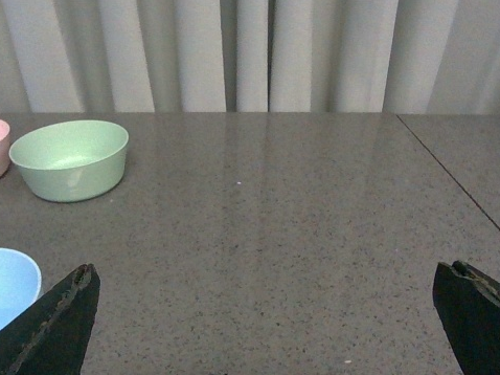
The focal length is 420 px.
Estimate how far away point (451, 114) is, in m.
0.622
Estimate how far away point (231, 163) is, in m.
0.488
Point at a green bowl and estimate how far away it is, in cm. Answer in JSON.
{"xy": [87, 174], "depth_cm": 39.5}
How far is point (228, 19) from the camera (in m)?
0.587
